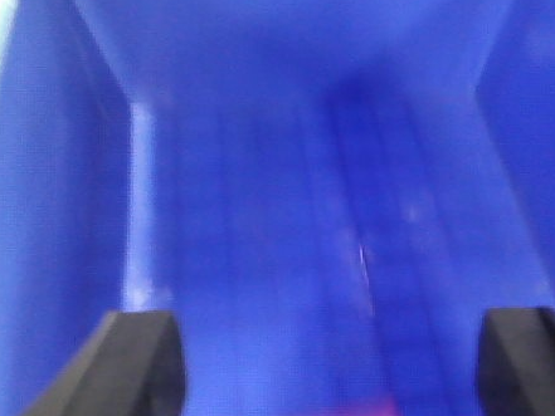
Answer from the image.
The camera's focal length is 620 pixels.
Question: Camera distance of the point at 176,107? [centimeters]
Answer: 51.4 centimeters or so.

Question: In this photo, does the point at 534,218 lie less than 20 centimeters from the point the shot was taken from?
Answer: no

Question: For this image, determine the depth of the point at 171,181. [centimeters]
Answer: It's roughly 47.2 centimeters from the lens.

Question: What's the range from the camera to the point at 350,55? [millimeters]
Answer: Its depth is about 485 millimeters.

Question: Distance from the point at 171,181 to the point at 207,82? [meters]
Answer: roughly 0.087 meters

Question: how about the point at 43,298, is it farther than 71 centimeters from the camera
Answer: no

